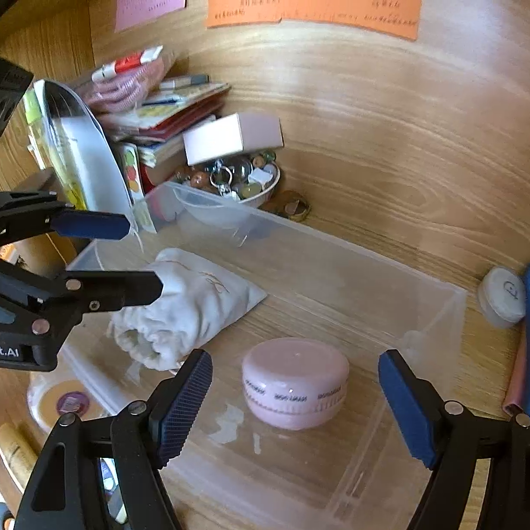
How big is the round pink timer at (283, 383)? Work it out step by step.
Real size: about 5.4 cm
Endpoints: (243, 383), (346, 383)
Size in the image = 346 - 243 = 103 px
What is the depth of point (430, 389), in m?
0.08
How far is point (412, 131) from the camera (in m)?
0.19
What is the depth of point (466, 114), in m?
0.15
